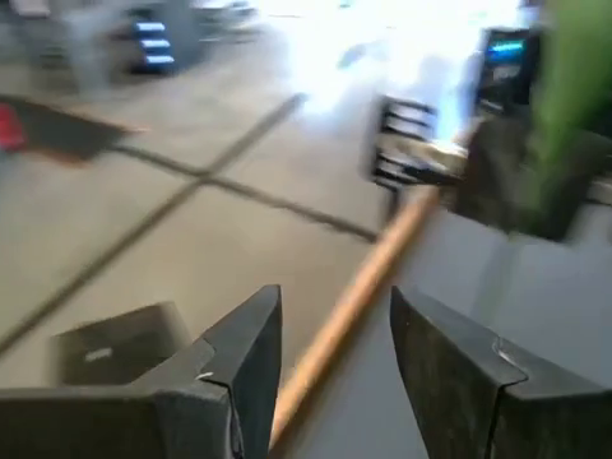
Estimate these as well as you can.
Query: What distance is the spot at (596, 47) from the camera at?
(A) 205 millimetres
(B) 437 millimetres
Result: (A) 205 millimetres
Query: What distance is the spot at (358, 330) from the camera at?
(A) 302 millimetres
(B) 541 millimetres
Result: (B) 541 millimetres
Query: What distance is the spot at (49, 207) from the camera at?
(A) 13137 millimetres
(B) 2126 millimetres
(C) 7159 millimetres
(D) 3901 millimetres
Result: (B) 2126 millimetres
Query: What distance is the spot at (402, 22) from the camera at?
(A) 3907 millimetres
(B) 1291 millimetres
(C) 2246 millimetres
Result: (A) 3907 millimetres
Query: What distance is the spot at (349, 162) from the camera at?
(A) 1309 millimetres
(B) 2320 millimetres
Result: (B) 2320 millimetres
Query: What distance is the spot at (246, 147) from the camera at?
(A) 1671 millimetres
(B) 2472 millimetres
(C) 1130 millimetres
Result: (B) 2472 millimetres
